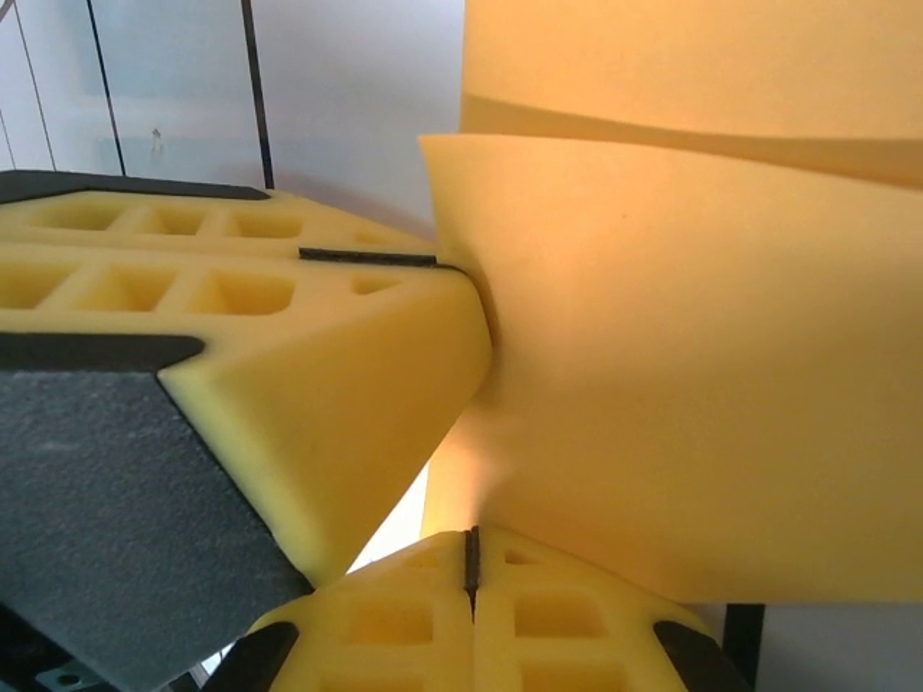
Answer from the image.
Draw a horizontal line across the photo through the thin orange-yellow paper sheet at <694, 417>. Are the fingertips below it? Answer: Yes.
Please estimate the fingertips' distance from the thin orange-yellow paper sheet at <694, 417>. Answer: 4.8 centimeters.
